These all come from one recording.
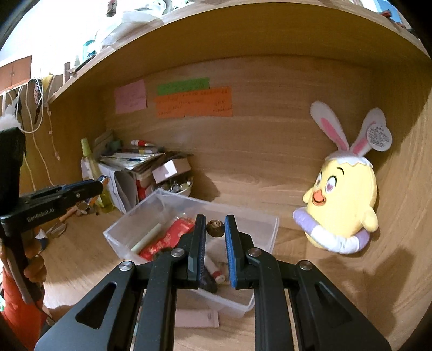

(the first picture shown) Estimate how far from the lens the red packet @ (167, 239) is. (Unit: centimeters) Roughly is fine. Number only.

30

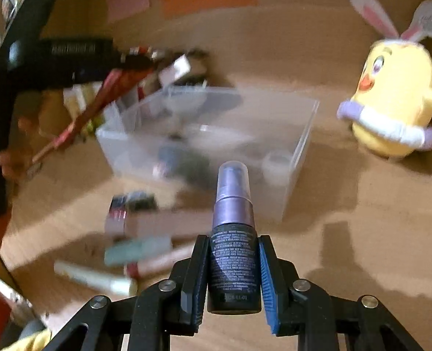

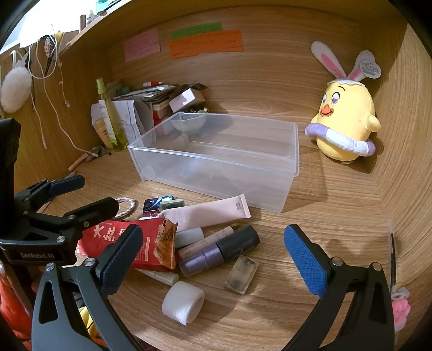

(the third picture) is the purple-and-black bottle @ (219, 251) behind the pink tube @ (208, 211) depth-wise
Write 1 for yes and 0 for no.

0

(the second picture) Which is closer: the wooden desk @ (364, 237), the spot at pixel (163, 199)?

wooden desk @ (364, 237)

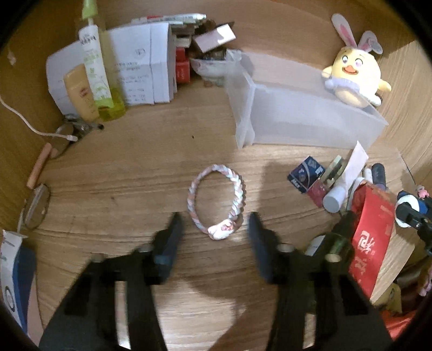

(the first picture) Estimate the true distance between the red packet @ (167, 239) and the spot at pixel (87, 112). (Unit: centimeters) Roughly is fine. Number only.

50

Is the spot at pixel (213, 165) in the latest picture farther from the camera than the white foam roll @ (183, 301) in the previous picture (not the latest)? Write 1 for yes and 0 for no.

1

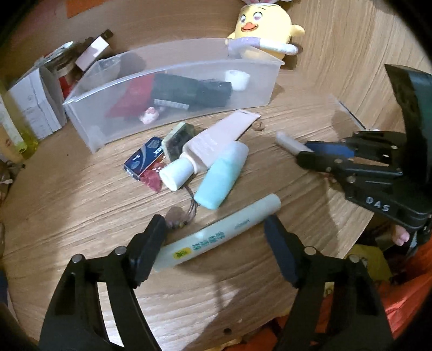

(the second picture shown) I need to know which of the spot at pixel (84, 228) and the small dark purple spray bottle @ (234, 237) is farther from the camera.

spot at pixel (84, 228)

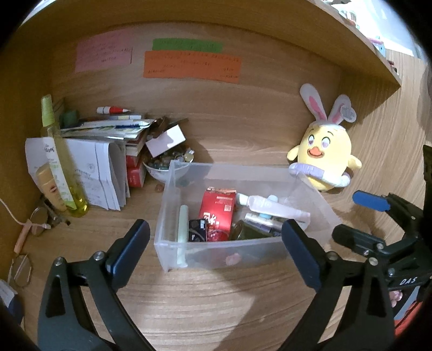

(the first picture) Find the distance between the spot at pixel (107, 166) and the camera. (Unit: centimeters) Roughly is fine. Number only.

35

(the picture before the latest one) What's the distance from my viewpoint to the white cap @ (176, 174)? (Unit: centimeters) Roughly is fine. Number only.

13

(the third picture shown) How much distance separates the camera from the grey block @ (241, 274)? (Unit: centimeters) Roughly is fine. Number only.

15

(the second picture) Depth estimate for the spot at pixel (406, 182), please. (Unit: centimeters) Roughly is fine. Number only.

23

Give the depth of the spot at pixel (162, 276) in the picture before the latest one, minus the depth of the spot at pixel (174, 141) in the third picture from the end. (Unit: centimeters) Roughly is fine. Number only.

-9

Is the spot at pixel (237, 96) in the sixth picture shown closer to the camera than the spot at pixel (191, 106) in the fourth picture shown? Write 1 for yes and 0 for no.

0

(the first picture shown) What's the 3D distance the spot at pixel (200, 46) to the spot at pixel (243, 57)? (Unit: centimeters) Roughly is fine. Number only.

12

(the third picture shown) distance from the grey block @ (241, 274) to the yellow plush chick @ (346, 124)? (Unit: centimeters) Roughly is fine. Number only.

29

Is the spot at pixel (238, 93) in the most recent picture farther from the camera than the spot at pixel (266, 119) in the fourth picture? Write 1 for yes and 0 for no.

1

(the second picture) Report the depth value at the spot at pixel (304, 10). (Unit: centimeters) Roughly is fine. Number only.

30

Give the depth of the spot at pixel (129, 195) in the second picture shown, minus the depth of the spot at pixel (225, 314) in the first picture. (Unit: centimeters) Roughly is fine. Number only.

9

